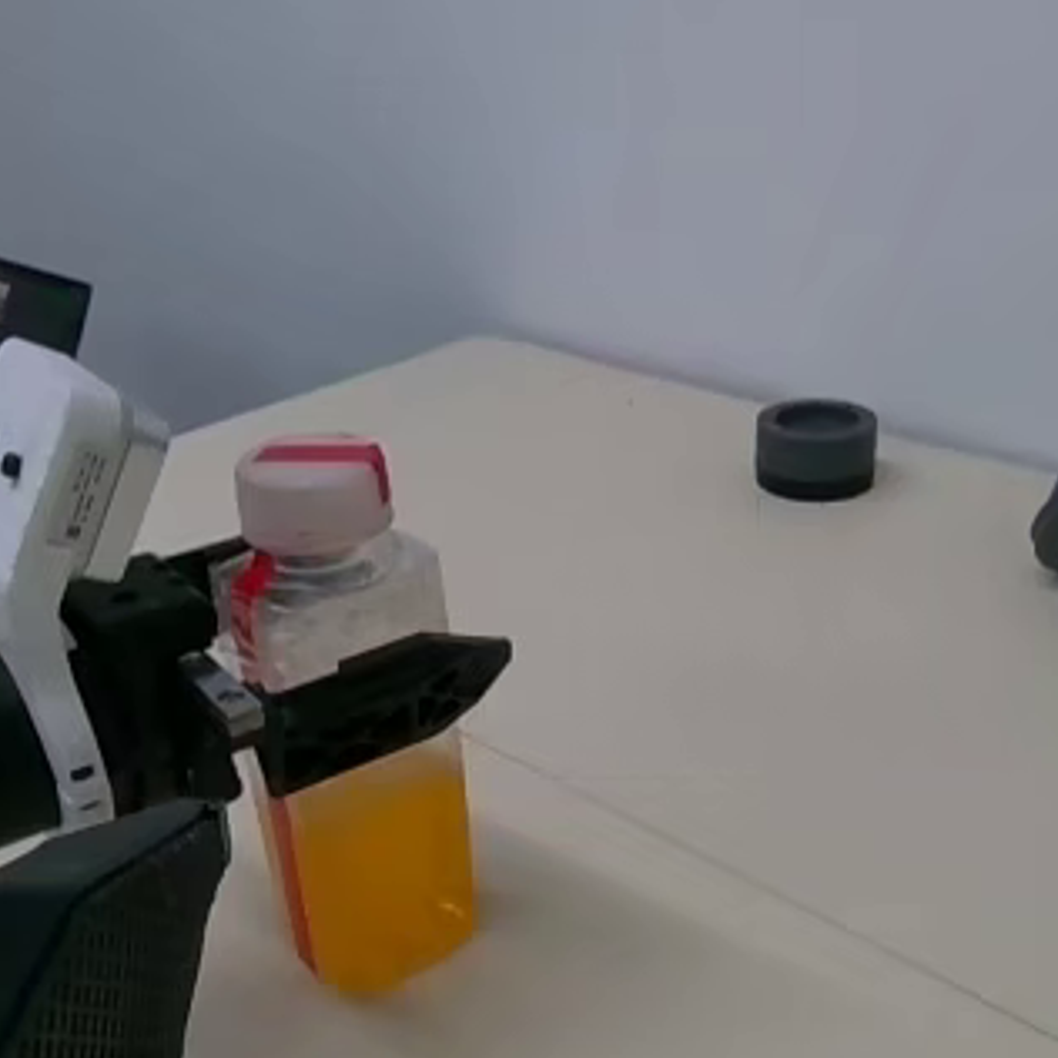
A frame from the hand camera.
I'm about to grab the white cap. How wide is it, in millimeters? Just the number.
36
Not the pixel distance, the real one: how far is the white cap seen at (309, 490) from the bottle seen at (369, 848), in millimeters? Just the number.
104
